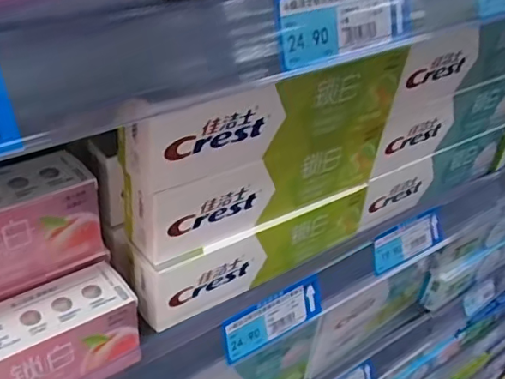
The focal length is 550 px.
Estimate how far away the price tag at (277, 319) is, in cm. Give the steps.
Edge pixels: (224, 346), (319, 290)
Actual size ≈ 8.7 cm
Size in pixels = √((319 - 224)² + (346 - 290)²) = 110 px
Depth = focal length · actual size / size in pixels = 550 · 8.7 / 110 = 43.5 cm
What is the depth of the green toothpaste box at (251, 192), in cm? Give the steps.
Edge pixels: (130, 231), (376, 148)
Actual size ≈ 18.3 cm
Size in pixels = √((376 - 130)² + (231 - 148)²) = 260 px
Depth = focal length · actual size / size in pixels = 550 · 18.3 / 260 = 38.7 cm
